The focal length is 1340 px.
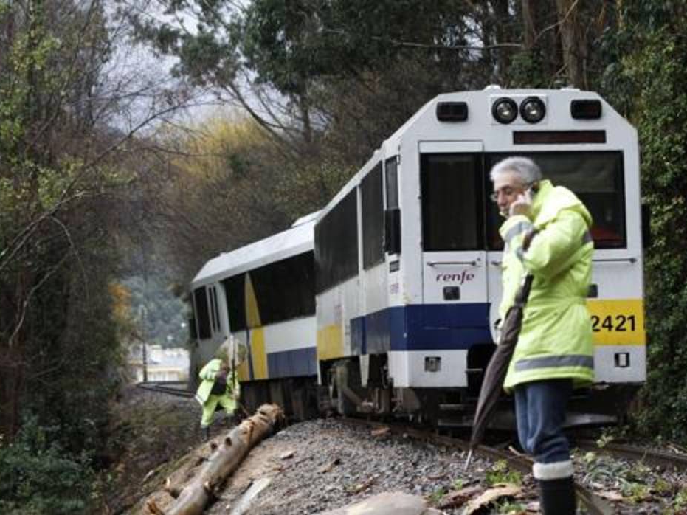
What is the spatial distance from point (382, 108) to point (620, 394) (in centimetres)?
2340

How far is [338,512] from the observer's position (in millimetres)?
8472

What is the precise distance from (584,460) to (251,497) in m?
3.67

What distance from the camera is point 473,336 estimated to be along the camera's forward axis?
11.9 meters

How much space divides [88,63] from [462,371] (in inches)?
594

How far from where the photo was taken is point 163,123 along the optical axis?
24.7 metres

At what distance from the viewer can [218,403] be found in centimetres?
2143

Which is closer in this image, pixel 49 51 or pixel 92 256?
pixel 49 51

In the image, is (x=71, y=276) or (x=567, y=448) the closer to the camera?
(x=567, y=448)

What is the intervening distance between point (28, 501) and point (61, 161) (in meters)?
5.38

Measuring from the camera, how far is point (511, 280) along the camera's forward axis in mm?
6198

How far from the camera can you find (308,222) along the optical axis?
885 inches

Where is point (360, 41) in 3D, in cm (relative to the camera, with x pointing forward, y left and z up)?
(2697, -34, 435)

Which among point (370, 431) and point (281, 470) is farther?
point (370, 431)

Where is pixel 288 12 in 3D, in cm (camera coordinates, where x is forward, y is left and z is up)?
(2727, 111, 500)

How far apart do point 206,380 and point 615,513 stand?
13.8m

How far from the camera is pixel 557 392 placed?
6.05 m

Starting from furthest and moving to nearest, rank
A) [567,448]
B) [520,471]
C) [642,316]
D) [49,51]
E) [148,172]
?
[148,172]
[49,51]
[642,316]
[520,471]
[567,448]

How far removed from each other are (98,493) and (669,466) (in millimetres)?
14321

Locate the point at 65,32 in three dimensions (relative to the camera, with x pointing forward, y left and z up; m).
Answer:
(24.15, 4.99, 4.04)

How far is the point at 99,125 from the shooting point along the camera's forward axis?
2540cm

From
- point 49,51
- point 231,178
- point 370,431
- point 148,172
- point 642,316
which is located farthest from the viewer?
point 231,178

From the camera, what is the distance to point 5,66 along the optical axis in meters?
22.6
